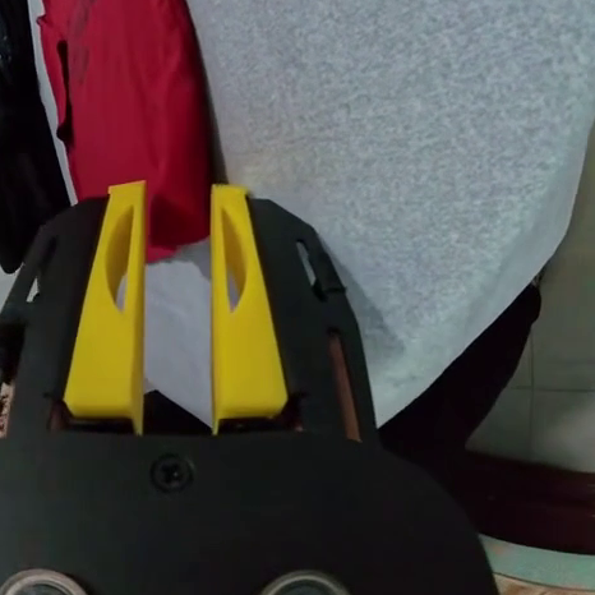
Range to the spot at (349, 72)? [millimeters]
103 millimetres
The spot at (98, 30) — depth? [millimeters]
201 millimetres
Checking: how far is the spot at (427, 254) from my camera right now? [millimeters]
115 millimetres
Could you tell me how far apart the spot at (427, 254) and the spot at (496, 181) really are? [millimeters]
32 millimetres
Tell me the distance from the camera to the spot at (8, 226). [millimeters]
606 millimetres
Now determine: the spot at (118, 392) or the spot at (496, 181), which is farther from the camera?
the spot at (496, 181)
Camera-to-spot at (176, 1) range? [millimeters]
130 millimetres
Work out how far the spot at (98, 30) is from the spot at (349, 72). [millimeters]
244 millimetres
